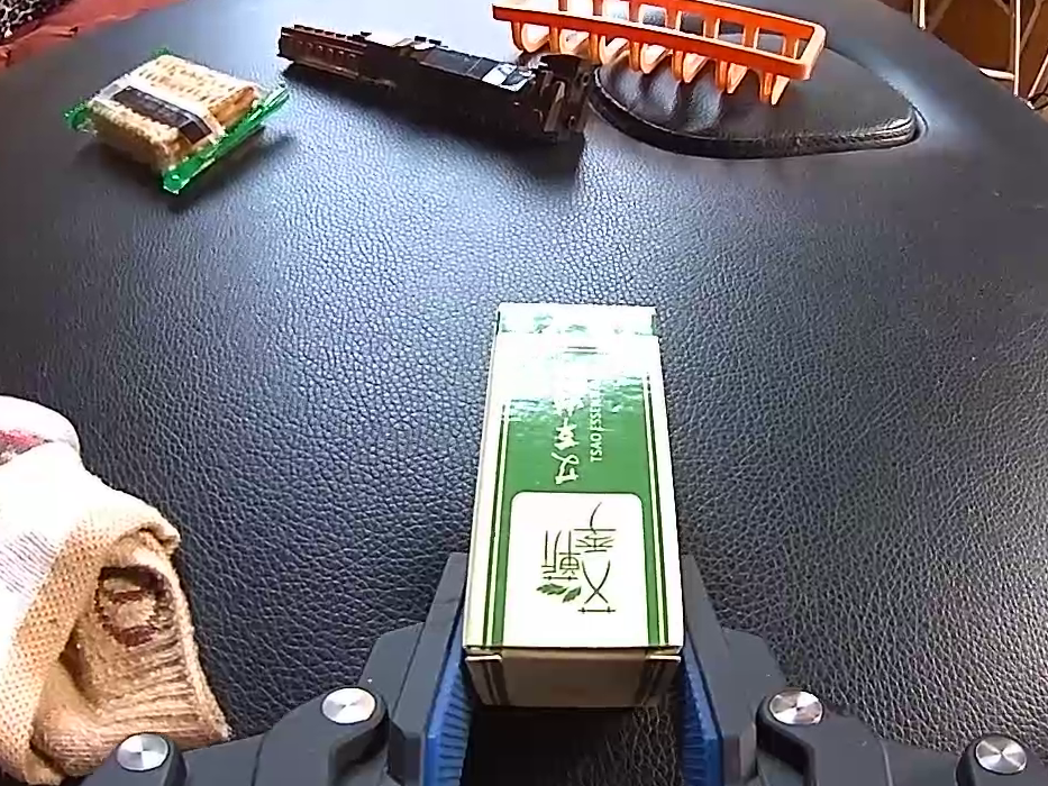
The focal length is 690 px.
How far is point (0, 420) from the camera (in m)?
0.110
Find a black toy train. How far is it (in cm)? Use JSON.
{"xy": [436, 80], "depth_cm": 23.5}
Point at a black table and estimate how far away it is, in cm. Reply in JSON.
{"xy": [908, 394], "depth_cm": 17.1}
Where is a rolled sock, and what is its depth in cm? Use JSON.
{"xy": [20, 574], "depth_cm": 9.1}
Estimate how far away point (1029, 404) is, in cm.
17.0
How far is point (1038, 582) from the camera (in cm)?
13.5
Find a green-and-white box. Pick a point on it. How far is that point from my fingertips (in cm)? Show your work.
Where the fingertips would meet: pixel (572, 585), depth ≈ 12.9 cm
Green-and-white box: pixel (576, 495), depth ≈ 10.7 cm
Ahead = object depth - fingertip depth = 10.7 - 12.9 = -2.2 cm
Right of the fingertips ≈ 0.0 cm
Down from the fingertips ≈ -2.1 cm
Total distance = sqrt(ahead^2 + right^2 + down^2) = sqrt((-2.2)^2 + 0.0^2 + (-2.1)^2) = 3.0 cm
